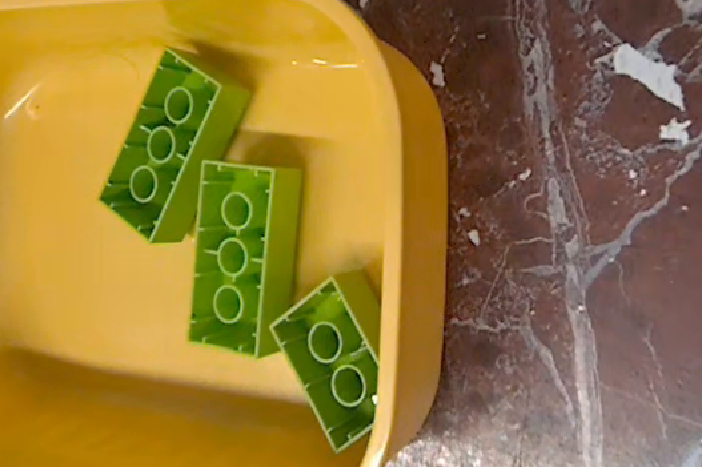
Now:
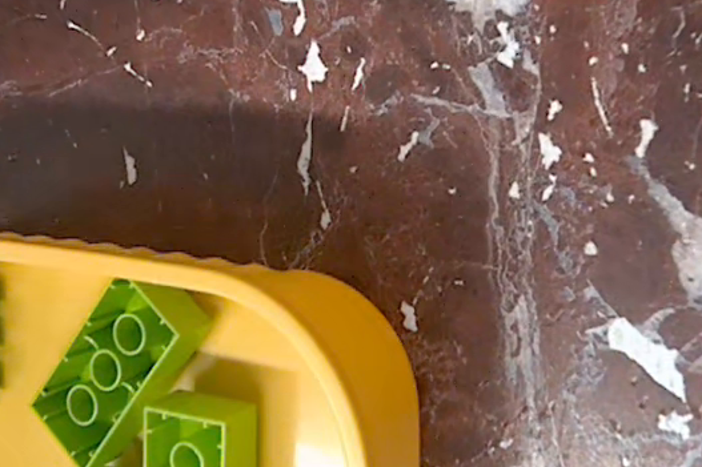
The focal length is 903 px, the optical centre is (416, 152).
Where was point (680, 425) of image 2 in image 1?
[679, 131]
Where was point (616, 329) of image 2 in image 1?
[620, 54]
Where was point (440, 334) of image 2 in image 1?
[465, 85]
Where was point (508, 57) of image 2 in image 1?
out of view
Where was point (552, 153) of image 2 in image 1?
out of view
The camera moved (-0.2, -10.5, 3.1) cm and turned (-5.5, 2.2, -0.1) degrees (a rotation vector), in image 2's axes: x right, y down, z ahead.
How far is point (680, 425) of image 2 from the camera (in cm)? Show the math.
In image 1: (679, 131)
Lens distortion: small, but non-square pixels can throw off triangulation
Estimated depth ≈ 25.5 cm
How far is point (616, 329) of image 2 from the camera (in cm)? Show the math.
In image 1: (620, 54)
Lens distortion: small, but non-square pixels can throw off triangulation
Estimated depth ≈ 26.0 cm
